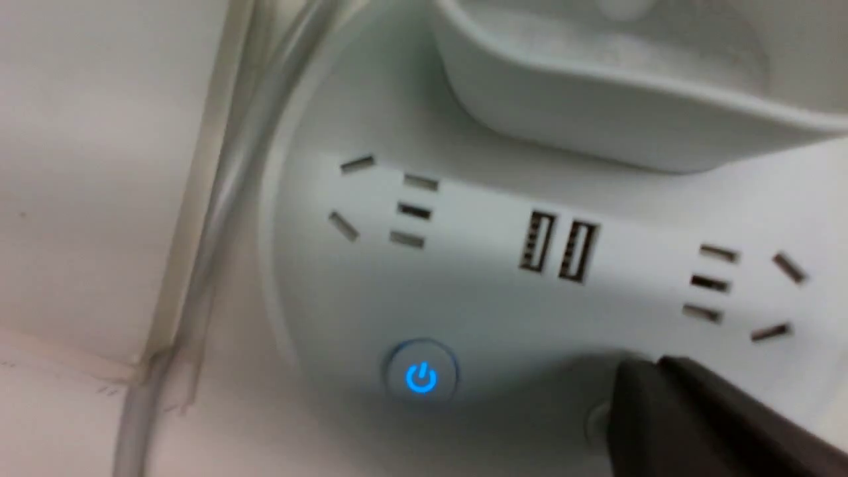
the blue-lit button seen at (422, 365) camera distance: 13 centimeters.
